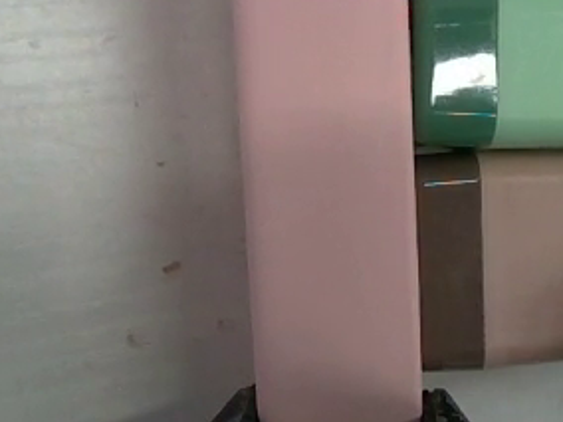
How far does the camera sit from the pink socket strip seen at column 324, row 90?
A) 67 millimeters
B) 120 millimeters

B

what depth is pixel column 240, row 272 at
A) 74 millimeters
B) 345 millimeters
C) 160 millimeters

C

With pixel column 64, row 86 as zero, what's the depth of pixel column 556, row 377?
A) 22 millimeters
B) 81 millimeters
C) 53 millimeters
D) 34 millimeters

C

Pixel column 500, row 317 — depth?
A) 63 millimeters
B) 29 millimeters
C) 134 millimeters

C

